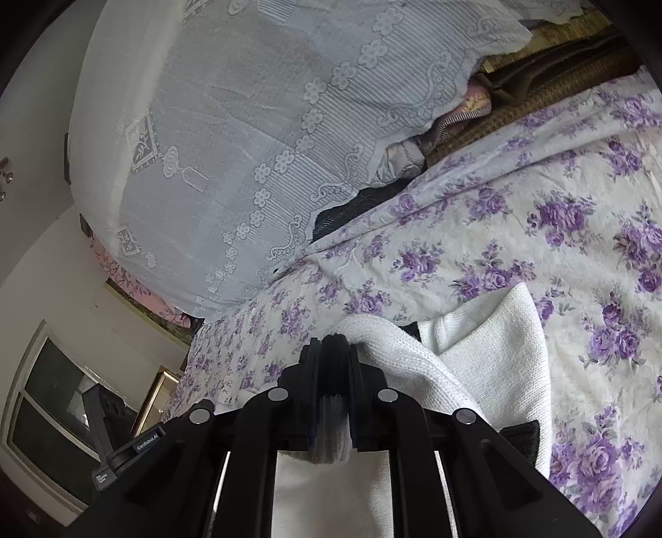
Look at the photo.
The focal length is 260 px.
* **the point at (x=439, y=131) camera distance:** 13.2 in.
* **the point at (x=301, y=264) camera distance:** 21.7 in.
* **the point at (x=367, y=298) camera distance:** 12.2 in.
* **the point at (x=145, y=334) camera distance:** 55.5 in.
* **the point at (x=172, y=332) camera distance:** 60.7 in.
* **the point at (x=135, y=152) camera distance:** 19.2 in.
